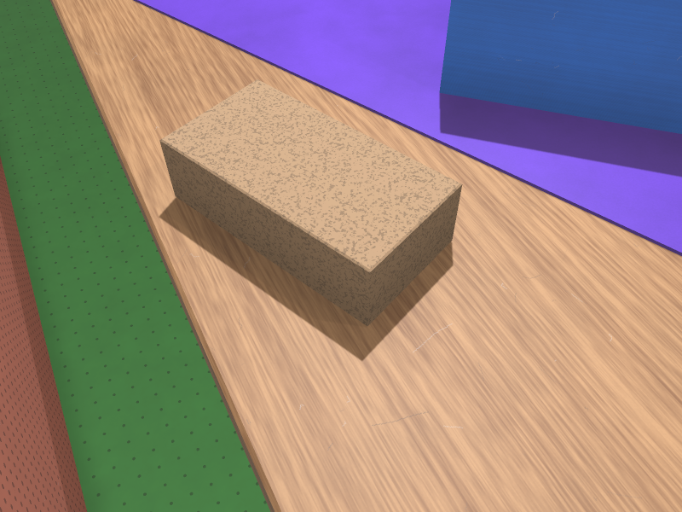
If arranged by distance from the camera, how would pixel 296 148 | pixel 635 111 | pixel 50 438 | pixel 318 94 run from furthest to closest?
pixel 50 438, pixel 318 94, pixel 635 111, pixel 296 148

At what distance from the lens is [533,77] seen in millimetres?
353

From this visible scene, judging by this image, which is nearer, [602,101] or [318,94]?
[602,101]

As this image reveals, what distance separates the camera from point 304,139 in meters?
0.29

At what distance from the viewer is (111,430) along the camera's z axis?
1.06 m

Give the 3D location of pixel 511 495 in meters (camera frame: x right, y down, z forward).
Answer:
(0.060, 0.084, 0.224)

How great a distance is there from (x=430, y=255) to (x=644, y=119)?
161mm

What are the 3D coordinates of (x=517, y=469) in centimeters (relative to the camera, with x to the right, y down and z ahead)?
(6.4, 7.7, 23.0)

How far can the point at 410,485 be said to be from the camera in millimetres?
226

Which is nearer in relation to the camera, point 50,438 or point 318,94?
point 318,94

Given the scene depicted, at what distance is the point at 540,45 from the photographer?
0.34 meters

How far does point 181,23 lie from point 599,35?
270mm

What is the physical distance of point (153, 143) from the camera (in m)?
0.35

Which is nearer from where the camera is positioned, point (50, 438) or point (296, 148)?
point (296, 148)

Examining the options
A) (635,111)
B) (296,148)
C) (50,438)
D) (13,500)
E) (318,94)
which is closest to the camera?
(296,148)

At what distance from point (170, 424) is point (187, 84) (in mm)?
803

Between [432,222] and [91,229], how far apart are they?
123.5 cm

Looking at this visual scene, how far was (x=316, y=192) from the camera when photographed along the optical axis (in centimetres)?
27.2

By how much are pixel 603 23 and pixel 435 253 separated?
0.487 feet

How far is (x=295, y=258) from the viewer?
0.28 m

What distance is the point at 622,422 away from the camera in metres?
0.24

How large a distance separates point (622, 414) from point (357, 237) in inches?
4.80

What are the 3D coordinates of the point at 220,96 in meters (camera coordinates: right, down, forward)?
(-0.072, -0.095, 0.381)
